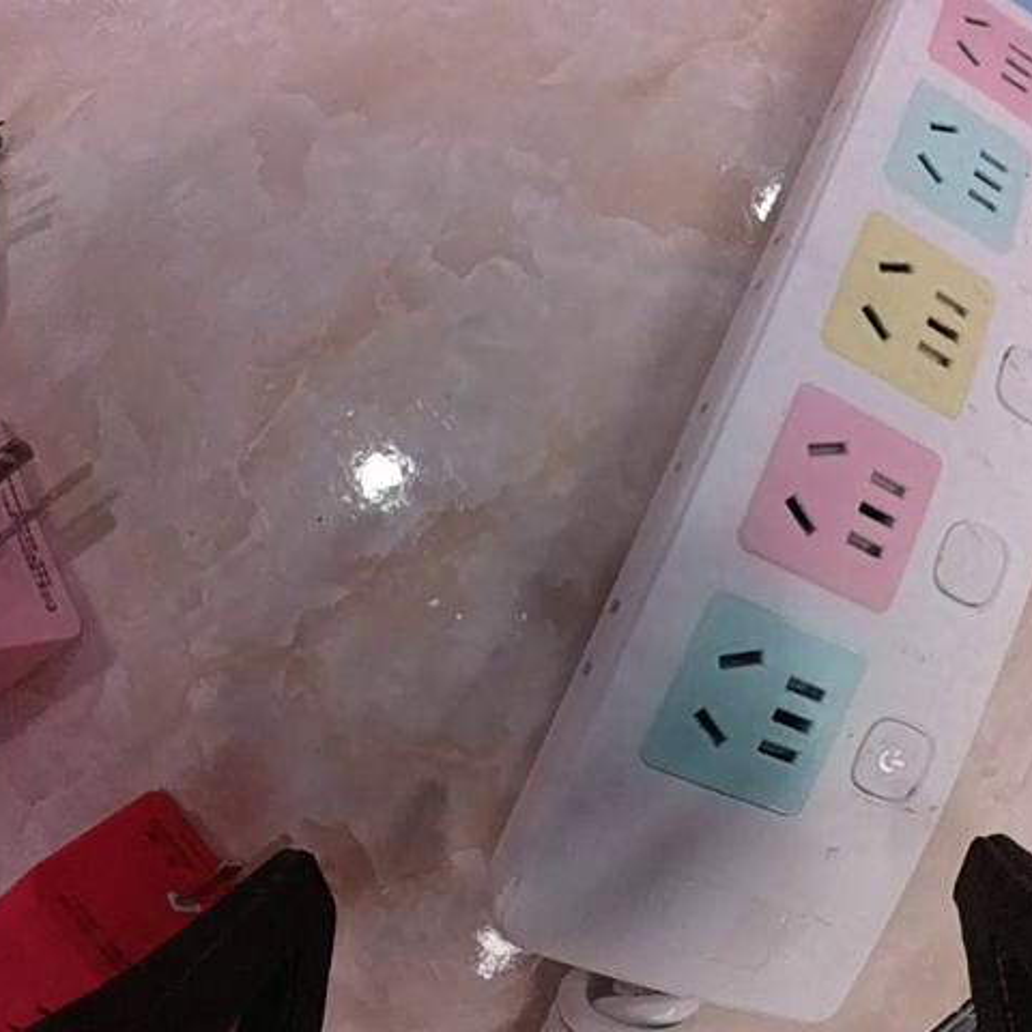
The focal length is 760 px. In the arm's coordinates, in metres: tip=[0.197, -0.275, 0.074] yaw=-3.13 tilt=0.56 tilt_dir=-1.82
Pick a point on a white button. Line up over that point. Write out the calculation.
White button: pixel (968, 562)
Where the gripper would land: (610, 821)
Gap right in the picture ≈ 0.073 m
Gap up in the picture ≈ 0.045 m
Picture right, in the arm's axes = (cos(yaw), sin(yaw)) = (cos(-3.13), sin(-3.13)) = (-1.000, -0.012)
Picture up, in the arm's axes = (-sin(yaw), cos(yaw)) = (0.012, -1.000)
Move = gap right × picture right + gap up × picture up = 0.073 × (-1.000, -0.012) + 0.045 × (0.012, -1.000) = (-0.072, -0.046) m
New position = tip + move = (0.197, -0.275) + (-0.072, -0.046) = (0.125, -0.321) m
Length of the move = √((-0.072)² + (-0.046)²) = 0.085 m
Lined up to begin with (within 0.02 m)? 0.085 ≥ 0.02, so no
